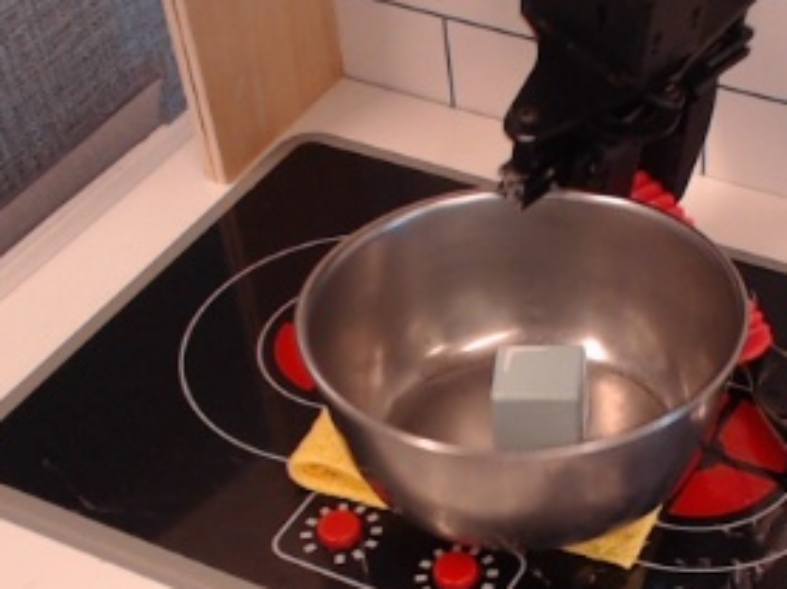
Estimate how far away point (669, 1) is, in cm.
46.0
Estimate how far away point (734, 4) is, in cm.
50.5
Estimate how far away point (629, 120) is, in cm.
50.3
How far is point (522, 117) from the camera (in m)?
0.465
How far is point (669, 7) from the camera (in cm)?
46.3
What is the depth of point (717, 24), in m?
0.499
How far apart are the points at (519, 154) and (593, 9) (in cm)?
4.4
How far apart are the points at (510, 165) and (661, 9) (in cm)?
6.0
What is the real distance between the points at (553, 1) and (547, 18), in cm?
0.7
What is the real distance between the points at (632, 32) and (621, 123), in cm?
3.9
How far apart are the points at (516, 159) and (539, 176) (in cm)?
0.9
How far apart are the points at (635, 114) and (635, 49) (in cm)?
3.7
